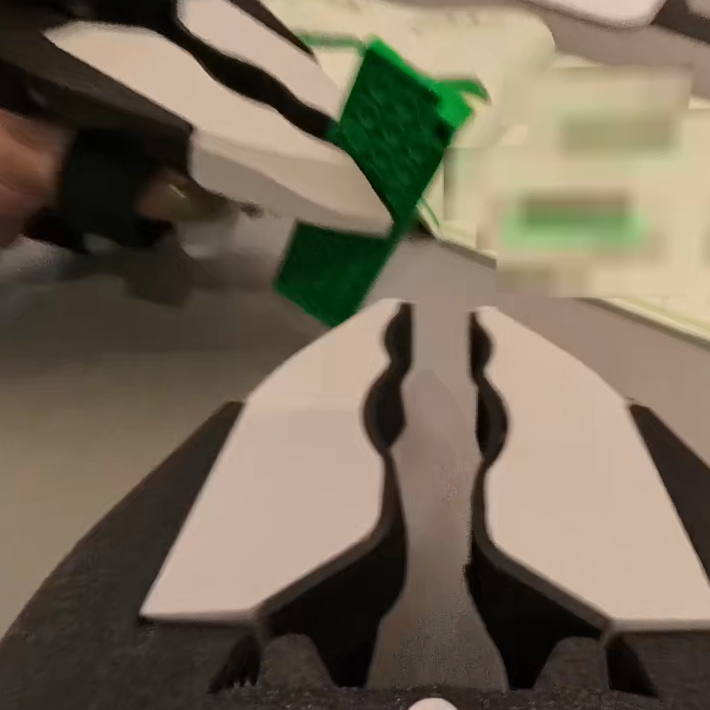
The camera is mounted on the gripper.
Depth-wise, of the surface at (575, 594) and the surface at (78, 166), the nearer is the surface at (575, 594).
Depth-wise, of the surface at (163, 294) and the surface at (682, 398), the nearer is the surface at (682, 398).
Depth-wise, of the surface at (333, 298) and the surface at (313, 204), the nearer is the surface at (313, 204).
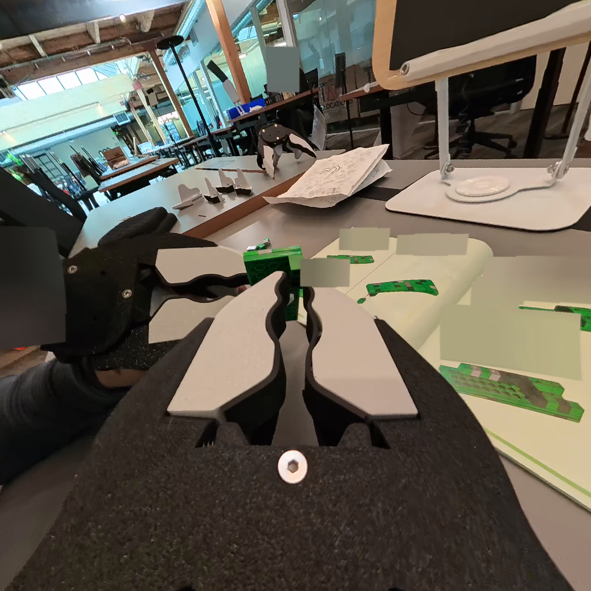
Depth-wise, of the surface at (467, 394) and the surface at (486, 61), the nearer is the surface at (467, 394).
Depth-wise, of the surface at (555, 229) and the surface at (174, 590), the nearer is the surface at (174, 590).
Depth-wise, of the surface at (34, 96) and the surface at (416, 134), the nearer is the surface at (416, 134).
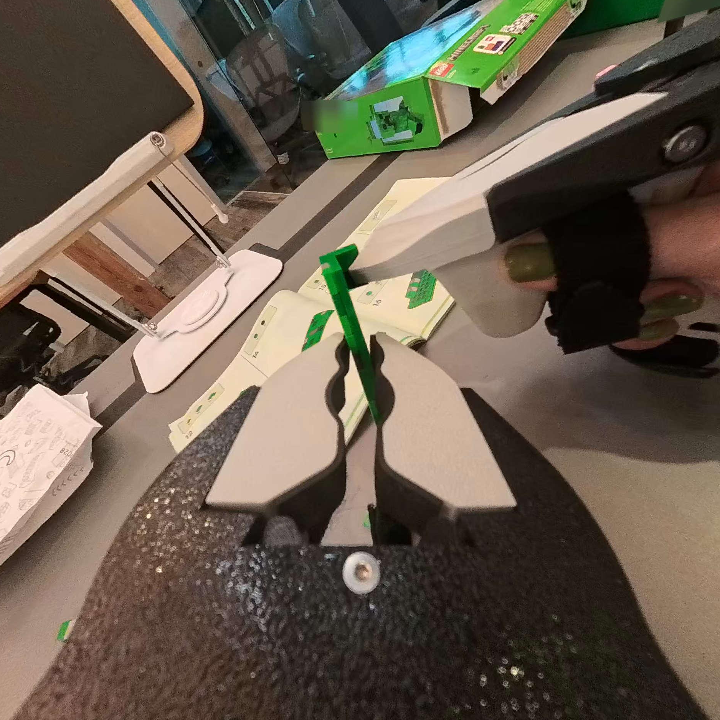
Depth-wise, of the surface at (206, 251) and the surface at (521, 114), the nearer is the surface at (521, 114).
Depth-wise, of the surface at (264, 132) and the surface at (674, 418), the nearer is the surface at (674, 418).
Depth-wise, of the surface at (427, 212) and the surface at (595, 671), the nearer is the surface at (595, 671).
